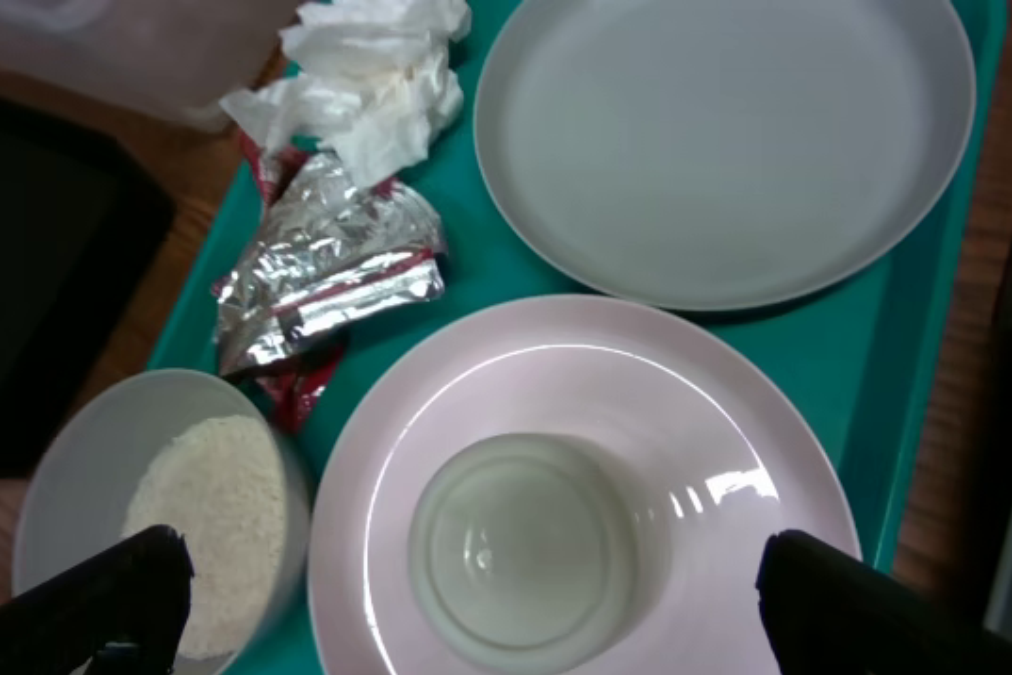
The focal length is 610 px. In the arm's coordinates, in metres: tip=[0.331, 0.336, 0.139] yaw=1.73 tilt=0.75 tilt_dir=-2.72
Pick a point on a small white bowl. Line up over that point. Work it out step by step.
Small white bowl: at (142, 413)
Where the gripper would land: (528, 548)
Gap right in the picture ≈ -0.176 m
Gap up in the picture ≈ 0.050 m
Picture right, in the arm's axes = (cos(yaw), sin(yaw)) = (cos(1.73), sin(1.73)) = (-0.159, 0.987)
Picture up, in the arm's axes = (-sin(yaw), cos(yaw)) = (-0.987, -0.159)
Move = gap right × picture right + gap up × picture up = -0.176 × (-0.159, 0.987) + 0.050 × (-0.987, -0.159) = (-0.021, -0.182) m
New position = tip + move = (0.331, 0.336) + (-0.021, -0.182) = (0.310, 0.154) m
Length of the move = √((-0.021)² + (-0.182)²) = 0.183 m
Lined up before moving (within 0.02 m)? 0.183 ≥ 0.02, so no
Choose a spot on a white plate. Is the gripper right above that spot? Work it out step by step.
White plate: at (718, 138)
Where the gripper would land: (528, 548)
Gap right in the picture ≈ 0.070 m
Gap up in the picture ≈ 0.160 m
Picture right, in the arm's axes = (cos(yaw), sin(yaw)) = (cos(1.73), sin(1.73)) = (-0.159, 0.987)
Picture up, in the arm's axes = (-sin(yaw), cos(yaw)) = (-0.987, -0.159)
Move = gap right × picture right + gap up × picture up = 0.070 × (-0.159, 0.987) + 0.160 × (-0.987, -0.159) = (-0.169, 0.044) m
New position = tip + move = (0.331, 0.336) + (-0.169, 0.044) = (0.162, 0.380) m
Length of the move = √((-0.169)² + 0.044²) = 0.175 m
Lined up (within 0.02 m)? 0.175 ≥ 0.02, so no
